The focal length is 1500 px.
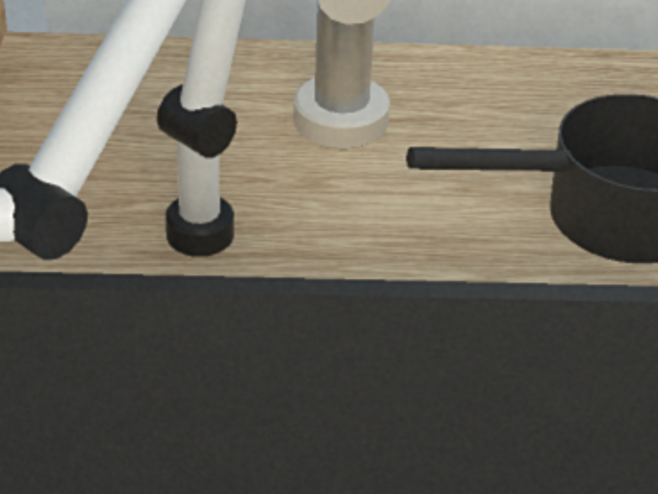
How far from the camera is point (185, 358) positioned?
122.5cm

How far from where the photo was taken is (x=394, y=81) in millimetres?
1761

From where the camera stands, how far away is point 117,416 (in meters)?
1.267

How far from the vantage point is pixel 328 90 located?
1632 millimetres

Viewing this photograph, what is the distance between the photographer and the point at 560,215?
1544 mm

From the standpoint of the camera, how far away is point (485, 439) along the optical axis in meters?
1.287

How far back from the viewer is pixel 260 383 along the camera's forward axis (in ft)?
4.080

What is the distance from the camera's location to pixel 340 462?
130.5cm

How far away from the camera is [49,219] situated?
1084 mm
